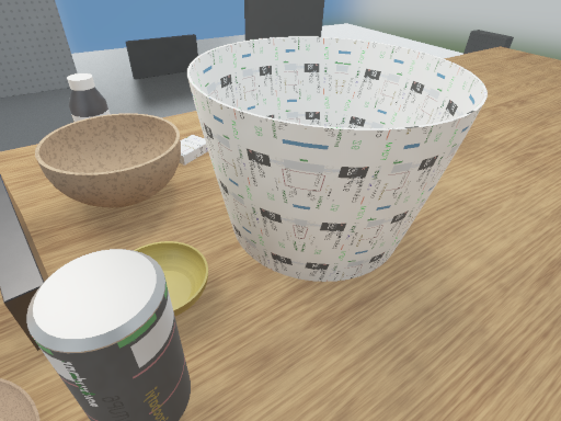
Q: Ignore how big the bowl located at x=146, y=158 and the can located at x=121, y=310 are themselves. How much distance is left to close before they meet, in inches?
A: 7
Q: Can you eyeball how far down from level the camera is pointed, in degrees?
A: 38
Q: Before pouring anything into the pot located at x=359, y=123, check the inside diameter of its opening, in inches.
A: 10
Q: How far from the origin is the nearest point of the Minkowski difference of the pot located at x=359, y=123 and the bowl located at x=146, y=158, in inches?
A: 2
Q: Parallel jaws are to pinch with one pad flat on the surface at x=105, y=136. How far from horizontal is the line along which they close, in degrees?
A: 15
